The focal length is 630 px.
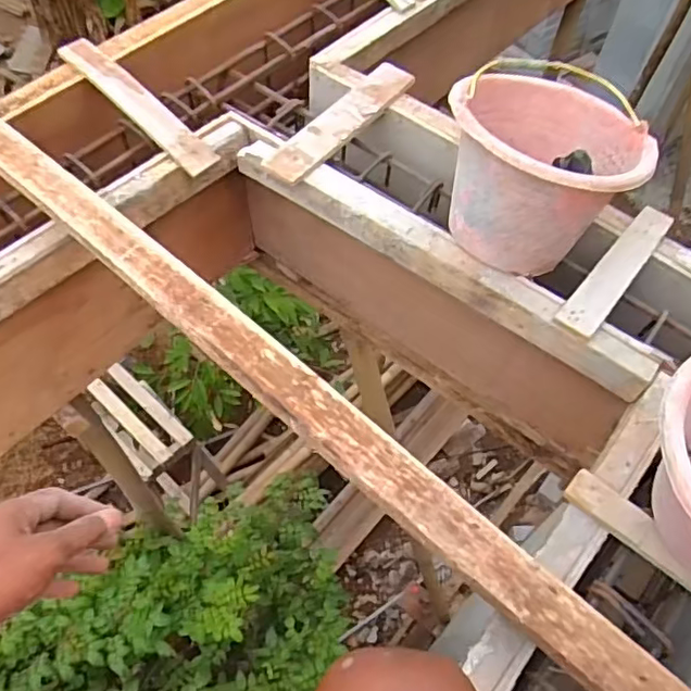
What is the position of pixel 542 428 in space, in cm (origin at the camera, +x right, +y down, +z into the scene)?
(37.6, 15.8, 117.4)

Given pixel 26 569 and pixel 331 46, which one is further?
pixel 331 46

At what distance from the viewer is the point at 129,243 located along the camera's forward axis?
2.739 ft

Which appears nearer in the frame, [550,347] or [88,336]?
[550,347]

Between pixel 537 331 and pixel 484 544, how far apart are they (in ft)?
1.171

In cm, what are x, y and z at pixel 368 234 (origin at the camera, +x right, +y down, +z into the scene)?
(3.7, -17.2, 97.2)

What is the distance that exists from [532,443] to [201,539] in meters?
0.919

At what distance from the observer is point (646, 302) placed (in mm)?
931

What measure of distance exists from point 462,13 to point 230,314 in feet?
3.280

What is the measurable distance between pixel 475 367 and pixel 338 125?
492 millimetres

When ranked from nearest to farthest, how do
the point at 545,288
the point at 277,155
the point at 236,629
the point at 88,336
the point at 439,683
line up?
the point at 439,683
the point at 545,288
the point at 277,155
the point at 88,336
the point at 236,629

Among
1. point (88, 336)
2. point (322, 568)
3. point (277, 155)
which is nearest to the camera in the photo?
point (277, 155)

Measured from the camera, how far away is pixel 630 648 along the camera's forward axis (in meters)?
0.607

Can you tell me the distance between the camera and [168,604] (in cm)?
164.2

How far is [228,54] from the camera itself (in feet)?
3.949

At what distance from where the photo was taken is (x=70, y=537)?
44.5cm

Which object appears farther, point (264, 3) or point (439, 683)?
point (264, 3)

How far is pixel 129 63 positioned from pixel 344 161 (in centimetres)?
39.5

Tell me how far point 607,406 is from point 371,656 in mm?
742

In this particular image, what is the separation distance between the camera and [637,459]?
772 mm

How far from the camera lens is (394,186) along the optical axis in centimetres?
113.0

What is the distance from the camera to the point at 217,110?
114.5 cm

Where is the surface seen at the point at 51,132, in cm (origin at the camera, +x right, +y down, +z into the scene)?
(-48.0, -34.8, 105.2)
